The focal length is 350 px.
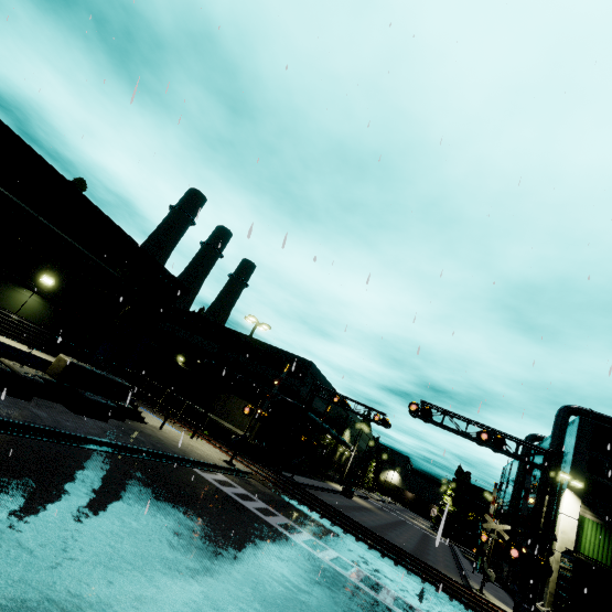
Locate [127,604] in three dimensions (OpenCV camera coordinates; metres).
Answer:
(-3.13, 5.23, 6.43)

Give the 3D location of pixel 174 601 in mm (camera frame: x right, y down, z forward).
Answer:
(-2591, 5821, 7227)

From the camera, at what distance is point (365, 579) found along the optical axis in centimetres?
1565

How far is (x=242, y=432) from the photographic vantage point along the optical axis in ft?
105

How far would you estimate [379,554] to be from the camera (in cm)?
2155

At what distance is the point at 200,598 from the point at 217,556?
256 cm

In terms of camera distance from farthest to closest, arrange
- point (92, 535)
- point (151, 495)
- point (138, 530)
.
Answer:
point (151, 495)
point (138, 530)
point (92, 535)

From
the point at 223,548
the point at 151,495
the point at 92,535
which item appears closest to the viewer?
the point at 92,535

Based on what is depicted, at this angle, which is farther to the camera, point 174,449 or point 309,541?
point 174,449

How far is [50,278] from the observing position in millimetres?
16621

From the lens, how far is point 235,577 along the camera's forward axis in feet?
31.4

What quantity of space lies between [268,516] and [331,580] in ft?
16.2

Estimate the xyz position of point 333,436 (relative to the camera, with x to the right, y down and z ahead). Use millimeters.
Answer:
(3675, 17388, 48018)

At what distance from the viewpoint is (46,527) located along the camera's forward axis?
289 inches

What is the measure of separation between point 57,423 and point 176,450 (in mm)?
7580

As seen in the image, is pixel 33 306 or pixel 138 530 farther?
pixel 33 306

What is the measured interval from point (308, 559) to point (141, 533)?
7.73m

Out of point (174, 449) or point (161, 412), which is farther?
point (161, 412)

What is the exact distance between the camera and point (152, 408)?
103 ft

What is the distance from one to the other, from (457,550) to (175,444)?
53822 millimetres

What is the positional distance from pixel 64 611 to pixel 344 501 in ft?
138

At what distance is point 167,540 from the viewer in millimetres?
9520

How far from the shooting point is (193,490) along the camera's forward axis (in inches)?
596
